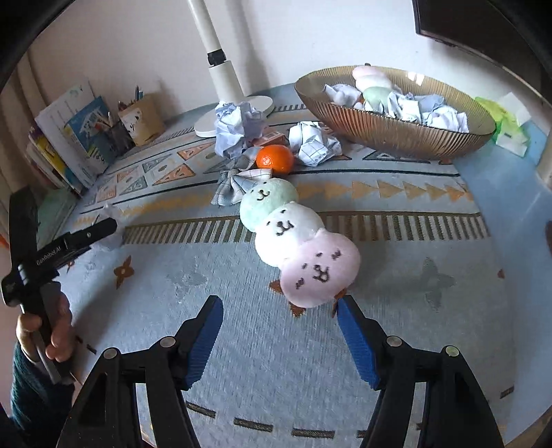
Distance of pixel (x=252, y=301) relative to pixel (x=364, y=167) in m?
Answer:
around 0.175 metres
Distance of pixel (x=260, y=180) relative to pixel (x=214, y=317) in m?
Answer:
around 0.142 metres
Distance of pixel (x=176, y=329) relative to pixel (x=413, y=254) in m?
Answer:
around 0.198 metres
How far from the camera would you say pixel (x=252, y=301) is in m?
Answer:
around 0.152 metres
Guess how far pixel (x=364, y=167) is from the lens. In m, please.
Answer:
around 0.205 metres
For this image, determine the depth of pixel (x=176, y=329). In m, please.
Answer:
around 0.149 metres
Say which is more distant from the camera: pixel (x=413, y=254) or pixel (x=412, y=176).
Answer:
pixel (x=412, y=176)
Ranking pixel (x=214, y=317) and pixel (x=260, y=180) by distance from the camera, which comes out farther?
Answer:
pixel (x=260, y=180)
